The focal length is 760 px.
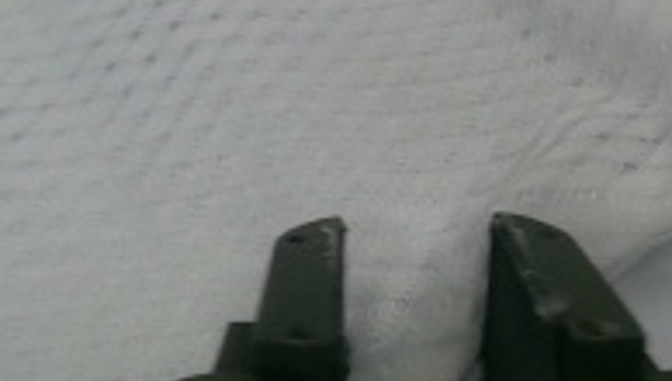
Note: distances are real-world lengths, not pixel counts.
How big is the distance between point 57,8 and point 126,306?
76mm

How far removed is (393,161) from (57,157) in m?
0.062

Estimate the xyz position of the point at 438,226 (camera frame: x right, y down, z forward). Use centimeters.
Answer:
(1.4, 0.5, 10.0)

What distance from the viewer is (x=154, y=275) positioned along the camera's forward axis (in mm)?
104

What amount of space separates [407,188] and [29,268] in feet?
0.184

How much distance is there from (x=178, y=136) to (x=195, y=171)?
0.014 m

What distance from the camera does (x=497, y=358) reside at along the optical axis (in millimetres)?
87

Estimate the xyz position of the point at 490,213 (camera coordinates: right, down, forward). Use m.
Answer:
(0.021, 0.003, 0.100)

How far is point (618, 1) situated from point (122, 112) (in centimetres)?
8.6

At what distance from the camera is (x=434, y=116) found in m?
0.116

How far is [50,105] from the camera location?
0.141 meters

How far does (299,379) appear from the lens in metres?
0.072

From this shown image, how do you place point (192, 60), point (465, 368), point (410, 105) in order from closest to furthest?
point (465, 368) → point (410, 105) → point (192, 60)

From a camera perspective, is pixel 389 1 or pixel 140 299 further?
pixel 389 1

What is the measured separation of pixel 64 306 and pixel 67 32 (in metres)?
0.065

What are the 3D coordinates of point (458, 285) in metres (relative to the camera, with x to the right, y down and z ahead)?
(0.016, 0.012, 0.094)

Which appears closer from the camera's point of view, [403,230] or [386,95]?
[403,230]

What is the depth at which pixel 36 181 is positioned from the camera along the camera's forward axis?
0.438 feet

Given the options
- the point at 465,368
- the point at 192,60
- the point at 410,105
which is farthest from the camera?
the point at 192,60

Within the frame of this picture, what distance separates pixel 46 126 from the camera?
13.9 centimetres

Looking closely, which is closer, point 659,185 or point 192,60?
point 659,185

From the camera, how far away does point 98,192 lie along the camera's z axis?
0.120 metres

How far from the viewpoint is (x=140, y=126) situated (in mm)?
136
